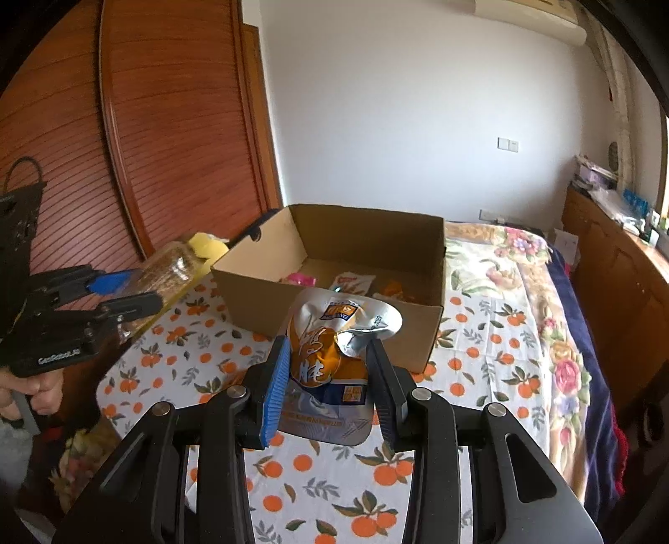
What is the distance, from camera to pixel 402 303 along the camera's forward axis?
0.813 feet

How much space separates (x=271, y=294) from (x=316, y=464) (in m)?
0.208

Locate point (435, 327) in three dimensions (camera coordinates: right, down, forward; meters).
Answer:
(0.112, 0.052, 0.250)

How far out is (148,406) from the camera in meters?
0.279

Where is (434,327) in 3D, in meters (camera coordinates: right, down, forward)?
(0.112, 0.053, 0.251)

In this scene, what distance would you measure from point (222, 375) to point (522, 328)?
48.1 centimetres

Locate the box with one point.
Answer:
(335, 283)

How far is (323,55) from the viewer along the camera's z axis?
4.810 ft

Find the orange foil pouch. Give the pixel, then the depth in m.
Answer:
(335,355), 0.112 m

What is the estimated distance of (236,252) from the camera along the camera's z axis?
38.4 cm

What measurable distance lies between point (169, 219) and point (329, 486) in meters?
0.933

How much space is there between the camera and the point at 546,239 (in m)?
1.415

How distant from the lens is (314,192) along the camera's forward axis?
2261mm

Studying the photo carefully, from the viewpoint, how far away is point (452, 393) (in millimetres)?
276

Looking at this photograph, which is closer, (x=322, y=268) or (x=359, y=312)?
(x=359, y=312)

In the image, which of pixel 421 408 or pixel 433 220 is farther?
pixel 433 220

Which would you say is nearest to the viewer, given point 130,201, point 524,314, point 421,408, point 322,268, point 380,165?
point 421,408

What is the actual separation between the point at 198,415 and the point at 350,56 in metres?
2.193

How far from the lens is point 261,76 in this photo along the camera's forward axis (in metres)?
1.627
